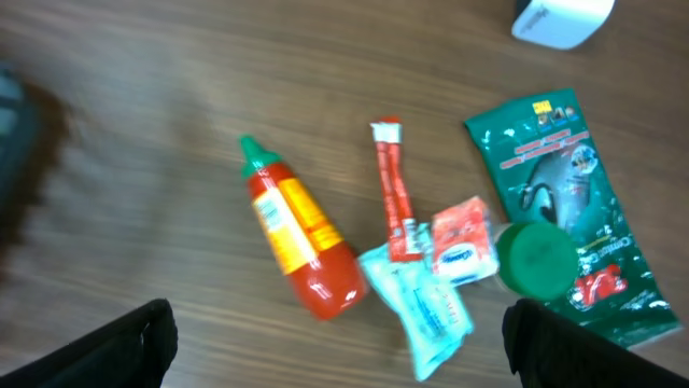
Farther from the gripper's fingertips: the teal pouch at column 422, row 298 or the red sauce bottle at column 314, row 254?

the teal pouch

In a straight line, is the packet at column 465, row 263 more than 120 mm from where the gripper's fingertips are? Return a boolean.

true

